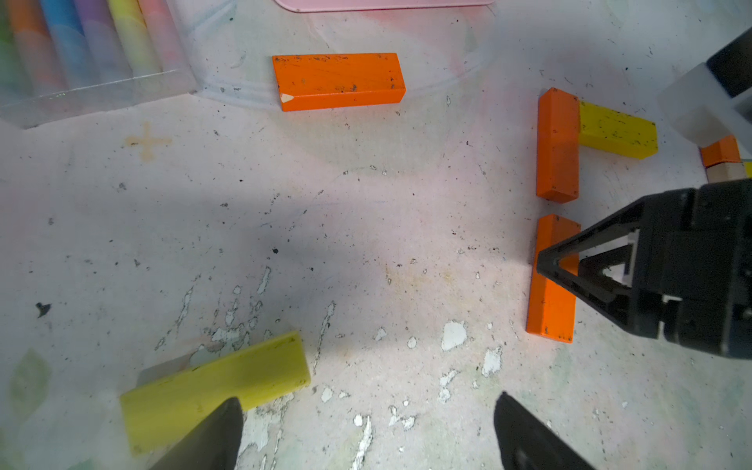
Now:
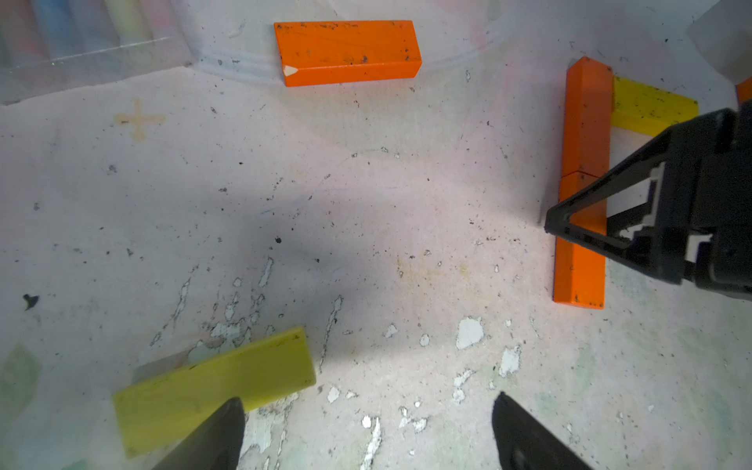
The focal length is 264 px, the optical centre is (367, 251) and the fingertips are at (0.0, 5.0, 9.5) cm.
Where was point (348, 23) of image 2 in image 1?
[339, 55]
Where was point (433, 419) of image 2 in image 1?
[421, 417]
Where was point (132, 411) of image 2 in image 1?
[137, 411]
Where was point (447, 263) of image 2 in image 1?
[432, 270]
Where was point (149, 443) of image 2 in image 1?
[153, 441]
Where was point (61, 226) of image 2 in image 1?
[73, 240]
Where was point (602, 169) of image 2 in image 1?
[572, 188]
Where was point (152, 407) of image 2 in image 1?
[157, 406]
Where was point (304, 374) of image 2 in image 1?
[300, 375]
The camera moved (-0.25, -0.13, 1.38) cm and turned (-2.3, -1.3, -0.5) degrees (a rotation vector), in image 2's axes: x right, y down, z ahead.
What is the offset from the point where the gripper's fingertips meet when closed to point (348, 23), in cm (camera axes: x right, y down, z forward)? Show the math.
Same point in image 1: (339, 55)
Lens distortion: small
With the camera's turn undone = (339, 55) rotated by (2.3, 1.3, 0.5) degrees = (346, 38)
Disparity in y = 38 − 23 = 15 px
Pixels from centre = 38 − 251 = -213 px
Depth = (focal length × move down − pixels from centre × move ahead) / disparity = (264 × (-0.13) − (-213) × 1.38) / 15 = (-34.32 − (-293.94)) / 15 = 259.62 / 15 = 17.3 cm
Right of the camera ≈ -1.2 cm
Down from the camera ≈ -14.0 cm
Offset = (right, down, depth) − fingertips = (-1.2, -14.0, 17.3) − (0.0, 5.0, 9.5) = (-1.2, -19.0, 7.8) cm
Would closing now pinch that exact spot? no
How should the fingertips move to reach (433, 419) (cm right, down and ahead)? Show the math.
Same point in image 1: (421, 417)
Lens distortion: small
With the camera's turn undone = (421, 417) rotated by (2.3, 1.3, 0.5) degrees = (425, 404)
Disparity in y = 404 − 419 = -15 px
Pixels from centre = 404 − 251 = 153 px
Depth = (focal length × move down − pixels from centre × move ahead) / disparity = (264 × (-0.13) − 153 × 1.38) / (-15) = (-34.32 − 211.14) / (-15) = -245.46 / (-15) = 16.4 cm
Right of the camera ≈ 4.1 cm
Down from the camera ≈ 9.8 cm
Offset = (right, down, depth) − fingertips = (4.1, 9.8, 16.4) − (0.0, 5.0, 9.5) = (4.1, 4.8, 6.9) cm
Would closing now pinch that exact spot? no
